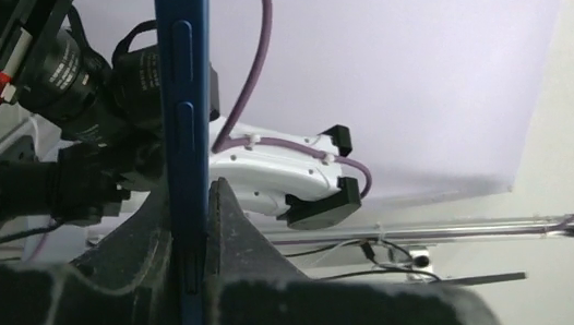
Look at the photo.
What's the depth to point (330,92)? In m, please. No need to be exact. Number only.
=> 0.84
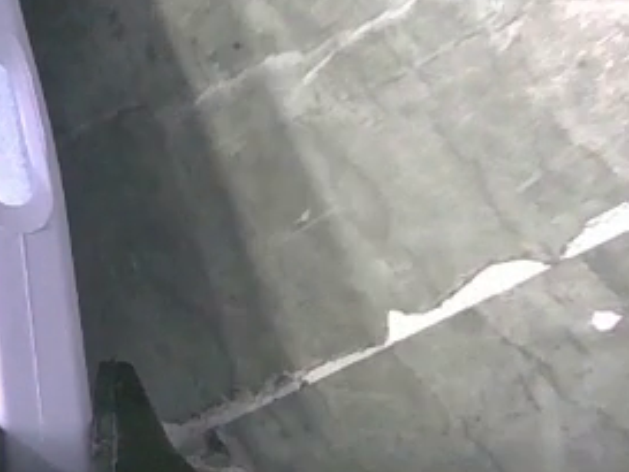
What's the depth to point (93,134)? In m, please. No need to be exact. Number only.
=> 0.16
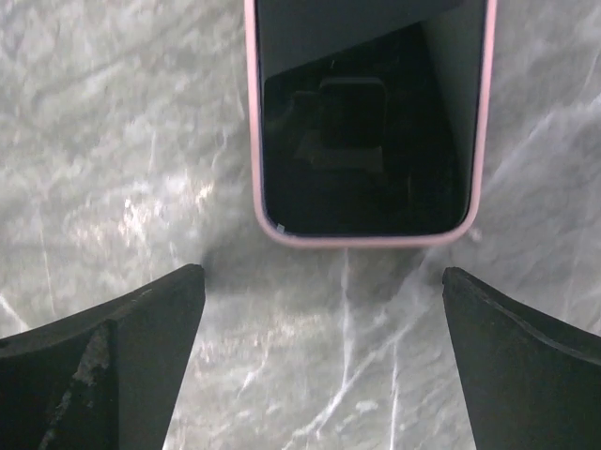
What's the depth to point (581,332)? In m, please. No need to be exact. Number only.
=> 0.08
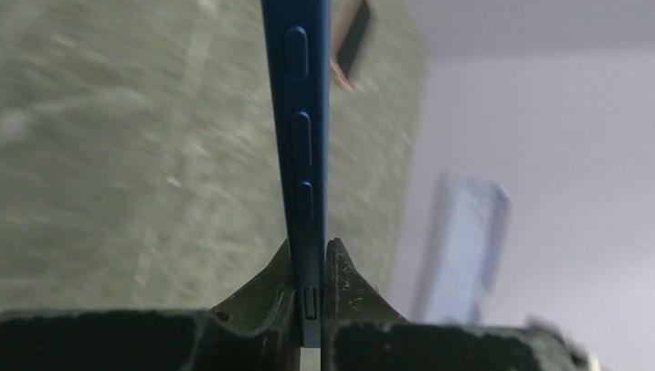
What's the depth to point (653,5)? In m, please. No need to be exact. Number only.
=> 0.63
